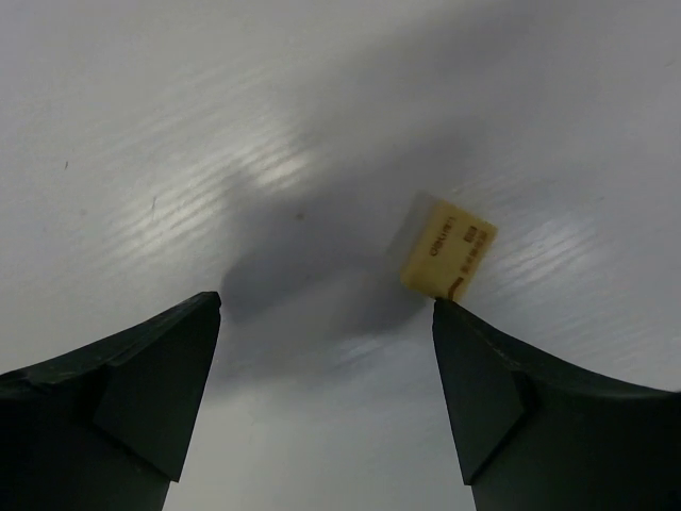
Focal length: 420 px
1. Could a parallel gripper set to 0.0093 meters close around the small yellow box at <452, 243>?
No.
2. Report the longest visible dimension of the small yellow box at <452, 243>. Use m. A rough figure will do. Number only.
0.03
